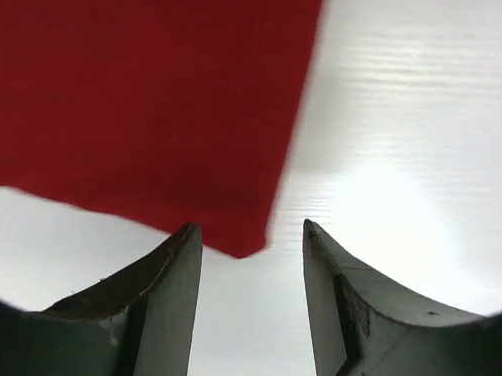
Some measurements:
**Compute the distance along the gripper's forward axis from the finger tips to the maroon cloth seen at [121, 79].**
6.8cm

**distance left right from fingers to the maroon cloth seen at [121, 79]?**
5.9cm to the left

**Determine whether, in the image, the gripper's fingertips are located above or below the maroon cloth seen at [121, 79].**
below

